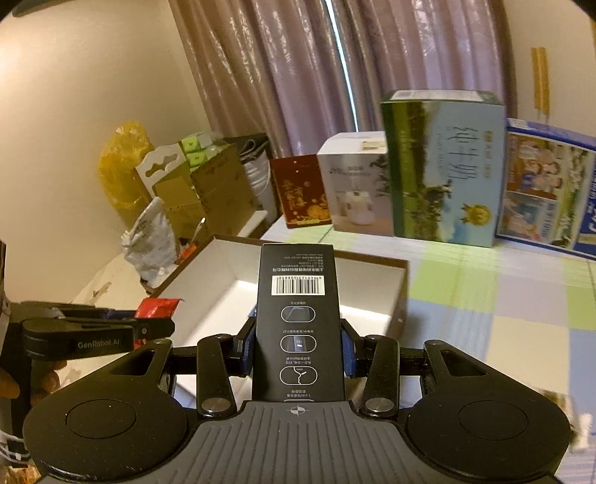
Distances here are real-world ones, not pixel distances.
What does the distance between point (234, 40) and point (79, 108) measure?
38.35 inches

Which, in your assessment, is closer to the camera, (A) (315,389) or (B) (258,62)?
(A) (315,389)

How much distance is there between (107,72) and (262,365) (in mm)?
1844

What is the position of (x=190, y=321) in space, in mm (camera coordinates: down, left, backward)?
(115, 192, -470)

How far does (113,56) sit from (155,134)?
24.92 inches

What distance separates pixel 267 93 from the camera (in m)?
1.36

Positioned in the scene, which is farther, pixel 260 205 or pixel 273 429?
pixel 260 205

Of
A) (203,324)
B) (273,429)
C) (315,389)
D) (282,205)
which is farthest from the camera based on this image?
(282,205)

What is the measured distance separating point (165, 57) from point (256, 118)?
2.656ft

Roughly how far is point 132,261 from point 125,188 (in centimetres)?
50.7

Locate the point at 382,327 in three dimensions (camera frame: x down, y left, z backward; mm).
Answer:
(103, -127, -392)

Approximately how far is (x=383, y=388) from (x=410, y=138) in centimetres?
42.9

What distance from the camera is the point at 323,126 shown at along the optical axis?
1.45m

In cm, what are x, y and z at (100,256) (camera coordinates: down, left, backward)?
(-1.1, 118.9, -138.1)

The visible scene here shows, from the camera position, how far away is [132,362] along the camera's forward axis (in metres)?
0.07

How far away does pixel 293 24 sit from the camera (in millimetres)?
1051

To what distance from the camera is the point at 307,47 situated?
3.681ft

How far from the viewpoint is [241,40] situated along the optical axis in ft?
3.97

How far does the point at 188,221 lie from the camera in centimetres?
119.0

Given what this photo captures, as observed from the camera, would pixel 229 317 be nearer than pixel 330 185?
Yes

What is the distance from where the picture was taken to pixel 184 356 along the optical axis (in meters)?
0.09

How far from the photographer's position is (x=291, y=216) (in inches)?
24.99

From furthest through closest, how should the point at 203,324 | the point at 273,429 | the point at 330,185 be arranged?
the point at 330,185 > the point at 203,324 > the point at 273,429
